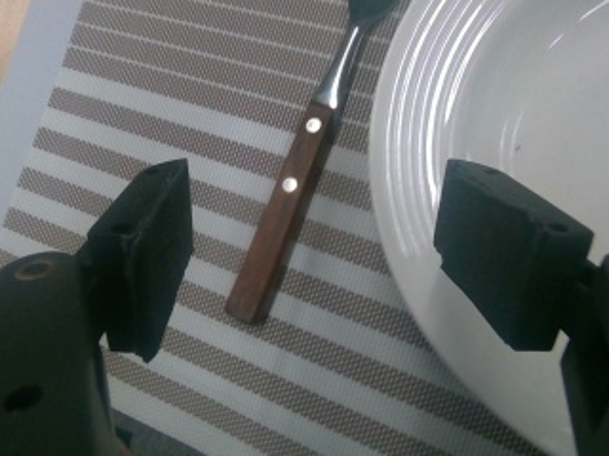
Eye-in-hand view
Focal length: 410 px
the wood-handled fork at x=290, y=204 observed depth ... 17.0 cm
pixel x=250, y=80 camera range ... 18.8 cm
spatial distance the white plate at x=552, y=114 to the wood-handled fork at x=290, y=204 ... 10.4 cm
pixel x=503, y=113 depth estimate ... 15.3 cm
Euclidean the striped placemat at x=172, y=122–pixel x=503, y=113 ... 14.2 cm
the white plate at x=552, y=114 distance from lens ... 15.5 cm
measured depth of pixel x=495, y=154 ... 15.4 cm
